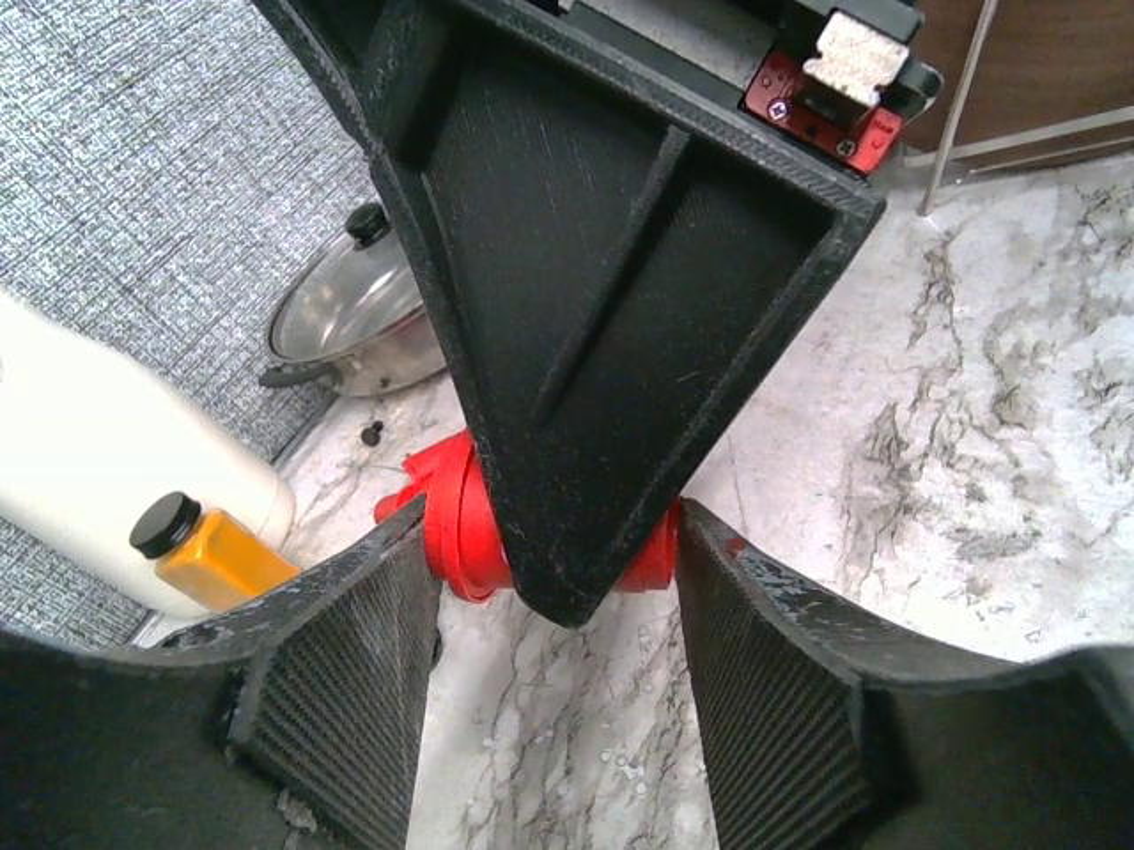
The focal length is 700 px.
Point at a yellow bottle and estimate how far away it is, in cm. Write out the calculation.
Pixel: (206, 553)
Endpoints: (182, 593), (236, 522)
Span in the image = √((236 - 182)² + (593 - 522)²) = 89 px
True span ≈ 5.3 cm
Depth = focal length · true span / span in the image = 700 · 5.3 / 89 = 41.7 cm
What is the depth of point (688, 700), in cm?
30.2
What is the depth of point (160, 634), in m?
0.54
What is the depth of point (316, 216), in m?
0.71
